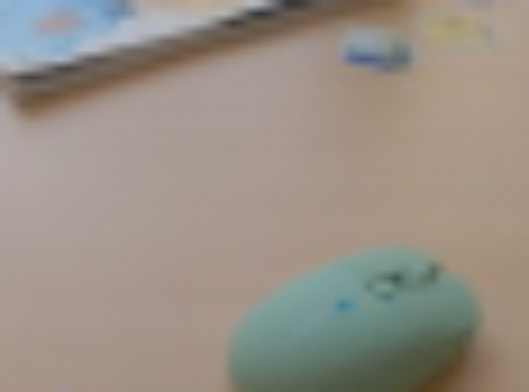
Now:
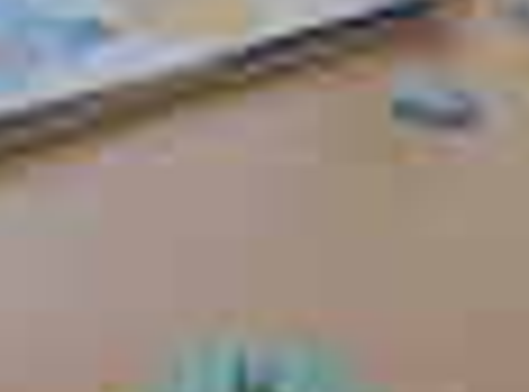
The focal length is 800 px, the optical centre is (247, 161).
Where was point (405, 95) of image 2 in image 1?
[355, 46]
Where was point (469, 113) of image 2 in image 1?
[403, 58]
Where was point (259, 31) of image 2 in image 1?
[243, 5]
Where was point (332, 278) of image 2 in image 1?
[294, 162]
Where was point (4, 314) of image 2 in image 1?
[69, 188]
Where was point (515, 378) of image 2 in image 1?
[419, 221]
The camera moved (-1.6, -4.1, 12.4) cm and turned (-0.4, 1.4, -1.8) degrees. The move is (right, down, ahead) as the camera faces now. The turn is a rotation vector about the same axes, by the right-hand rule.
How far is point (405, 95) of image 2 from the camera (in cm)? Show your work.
Same point in image 1: (355, 46)
Lens distortion: small
Without the rotation = (355, 46) rotated by (0.4, -1.4, 1.8) degrees = (339, 44)
Parallax in x = 339 - 405 = -66 px
Pixels from centre = 339 - 247 = 92 px
Depth = (focal length * move right - pixels from centre * move ahead) / parallax = (800 * (-1.6) - 92 * 12.4) / (-66) = (-1280 - 1140.8) / (-66) = -2420.8 / (-66) = 36.7 cm
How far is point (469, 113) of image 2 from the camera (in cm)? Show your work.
Same point in image 1: (403, 58)
Lens distortion: too large to triangulate
Estimated depth ≈ 36.5 cm
